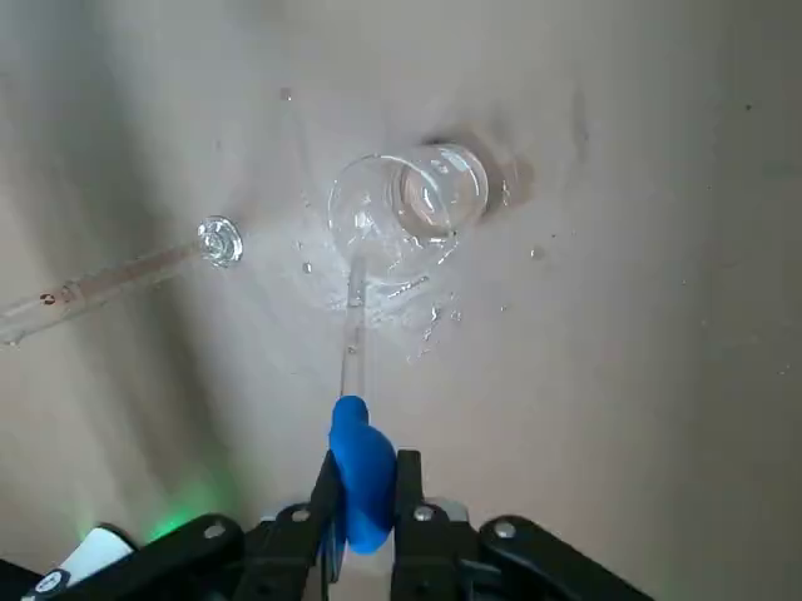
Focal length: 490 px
**Question:** wrist camera vertical offset from the gripper's centerline to the pipette at x=59, y=303
**Answer:** 1.1 in up.

**Question:** Is the gripper going to be short of the pipette at x=59, y=303 even after moving 16 in in the direction it points? Return a boolean.
**Answer:** False

**Question:** Looking down from my wrist, is the pipette at x=59, y=303 off to my left? Return a boolean.
**Answer:** True

